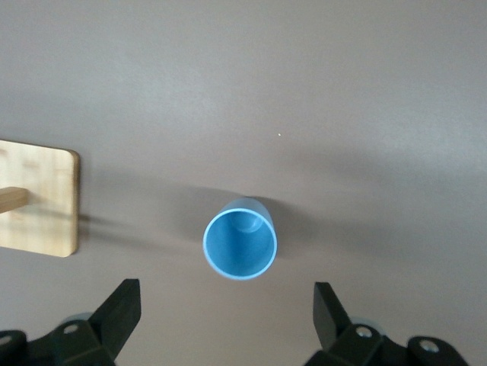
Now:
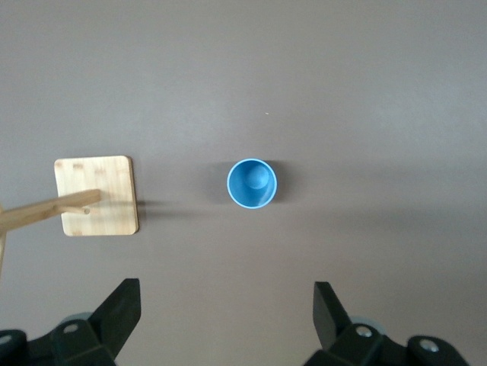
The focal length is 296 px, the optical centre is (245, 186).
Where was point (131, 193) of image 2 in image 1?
[71, 203]
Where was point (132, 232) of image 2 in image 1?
[66, 255]
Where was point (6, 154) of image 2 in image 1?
out of view
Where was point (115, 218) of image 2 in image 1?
[44, 232]
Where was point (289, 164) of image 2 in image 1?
[294, 208]
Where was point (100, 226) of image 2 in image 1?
[22, 239]
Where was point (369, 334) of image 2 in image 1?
on the gripper
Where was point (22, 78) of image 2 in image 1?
out of view
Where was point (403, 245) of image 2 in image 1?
hidden
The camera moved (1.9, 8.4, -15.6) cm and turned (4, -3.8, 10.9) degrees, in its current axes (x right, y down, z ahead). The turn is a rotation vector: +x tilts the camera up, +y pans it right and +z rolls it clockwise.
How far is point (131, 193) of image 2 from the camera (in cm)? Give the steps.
Match in image 1: (71, 203)
Lens distortion: small
With the camera's turn undone = (71, 203) rotated by (-4, 3.8, -10.9) degrees = (103, 253)
Shift in y = 253 - 193 = 60 px
Pixels from centre = 253 - 186 = 67 px
Depth = (focal length · move down - pixels from centre · move ahead) / shift = (296 · 8.4 - 67 · (-15.6)) / 60 = (2486.4 - (-1045.2)) / 60 = 3531.6 / 60 = 58.9 cm
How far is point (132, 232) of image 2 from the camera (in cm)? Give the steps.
Match in image 1: (66, 255)
Lens distortion: small
With the camera's turn undone = (66, 255) rotated by (-4, 3.8, -10.9) degrees = (106, 305)
Shift in y = 305 - 232 = 73 px
Pixels from centre = 305 - 186 = 119 px
Depth = (focal length · move down - pixels from centre · move ahead) / shift = (296 · 8.4 - 119 · (-15.6)) / 73 = (2486.4 - (-1856.4)) / 73 = 4342.8 / 73 = 59.5 cm
